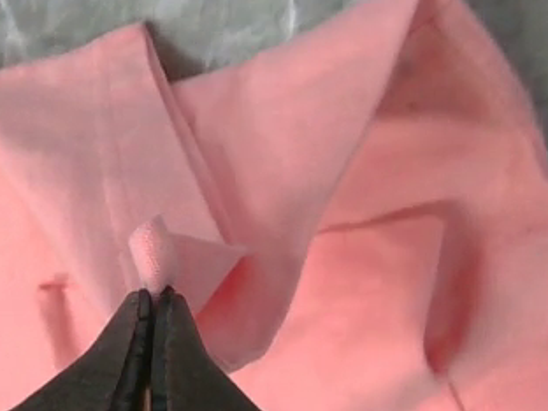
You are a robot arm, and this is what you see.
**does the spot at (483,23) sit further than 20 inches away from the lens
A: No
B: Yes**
A: No

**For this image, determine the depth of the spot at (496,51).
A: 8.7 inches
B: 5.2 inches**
A: 8.7 inches

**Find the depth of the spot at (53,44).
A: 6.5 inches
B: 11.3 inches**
B: 11.3 inches

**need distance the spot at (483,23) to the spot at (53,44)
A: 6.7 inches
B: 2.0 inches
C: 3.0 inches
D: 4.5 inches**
A: 6.7 inches

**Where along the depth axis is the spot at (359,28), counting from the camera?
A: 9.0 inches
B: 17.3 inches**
A: 9.0 inches

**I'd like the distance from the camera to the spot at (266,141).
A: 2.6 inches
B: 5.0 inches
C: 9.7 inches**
C: 9.7 inches

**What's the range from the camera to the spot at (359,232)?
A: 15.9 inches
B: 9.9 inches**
B: 9.9 inches

